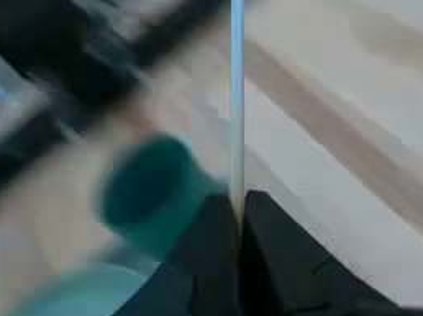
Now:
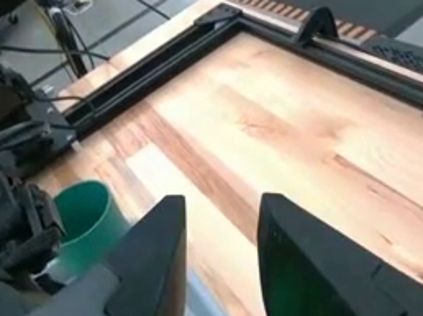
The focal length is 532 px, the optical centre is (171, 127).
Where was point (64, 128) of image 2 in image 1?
[124, 54]
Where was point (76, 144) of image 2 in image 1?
[139, 73]
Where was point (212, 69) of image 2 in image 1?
out of view
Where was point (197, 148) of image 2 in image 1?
[297, 74]
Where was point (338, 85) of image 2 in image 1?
out of view
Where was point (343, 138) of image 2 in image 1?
out of view
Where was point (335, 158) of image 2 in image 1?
out of view
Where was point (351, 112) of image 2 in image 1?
out of view
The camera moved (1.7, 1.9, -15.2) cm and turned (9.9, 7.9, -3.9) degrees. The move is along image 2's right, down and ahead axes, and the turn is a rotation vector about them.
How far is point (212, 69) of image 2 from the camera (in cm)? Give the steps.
Same point in image 1: out of view, so can't triangulate
Estimated depth ≈ 82.0 cm
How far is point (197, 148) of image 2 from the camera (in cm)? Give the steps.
Same point in image 1: (297, 74)
Lens distortion: small
Corrected for the turn = (297, 74) rotated by (-9.9, -7.9, 3.9) degrees = (221, 172)
Shift in x = 221 - 197 = 24 px
Pixels from centre = 221 - 171 = 50 px
Depth = (focal length · move right - pixels from centre · move ahead) / shift = (532 · 1.7 - 50 · (-15.2)) / 24 = (904.4 - (-760)) / 24 = 1664.4 / 24 = 69.4 cm
